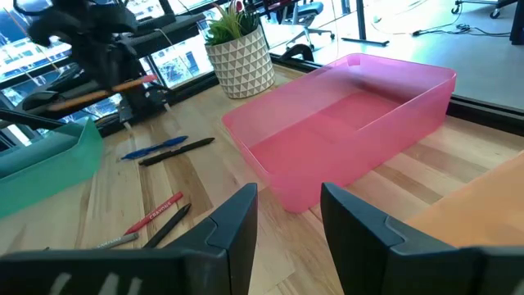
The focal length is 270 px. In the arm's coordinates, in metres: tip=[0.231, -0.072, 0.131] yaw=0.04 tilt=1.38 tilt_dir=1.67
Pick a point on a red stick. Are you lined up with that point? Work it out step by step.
Red stick: pixel (177, 196)
Spot straight below the gripper: below the picture
Offset right in the picture ≈ -0.186 m
Offset up in the picture ≈ 0.200 m
Picture right, in the arm's axes = (cos(yaw), sin(yaw)) = (cos(0.04), sin(0.04)) = (0.999, 0.040)
Picture up, in the arm's axes = (-sin(yaw), cos(yaw)) = (-0.040, 0.999)
Move = offset right · picture right + offset up · picture up = -0.186 · (0.999, 0.040) + 0.200 · (-0.040, 0.999) = (-0.194, 0.192) m
New position = tip + move = (0.231, -0.072) + (-0.194, 0.192) = (0.037, 0.120) m
Length of the move = √((-0.194)² + 0.192²) = 0.273 m
Lined up (within 0.02 m)? 0.273 ≥ 0.02, so no
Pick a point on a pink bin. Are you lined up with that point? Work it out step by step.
Pink bin: pixel (321, 129)
Spot straight below the gripper: below the picture
Offset right in the picture ≈ 0.034 m
Offset up in the picture ≈ 0.285 m
Picture right, in the arm's axes = (cos(yaw), sin(yaw)) = (cos(0.04), sin(0.04)) = (0.999, 0.040)
Picture up, in the arm's axes = (-sin(yaw), cos(yaw)) = (-0.040, 0.999)
Move = offset right · picture right + offset up · picture up = 0.034 · (0.999, 0.040) + 0.285 · (-0.040, 0.999) = (0.023, 0.286) m
New position = tip + move = (0.231, -0.072) + (0.023, 0.286) = (0.254, 0.214) m
Length of the move = √(0.023² + 0.286²) = 0.287 m
Lined up (within 0.02 m)? 0.287 ≥ 0.02, so no
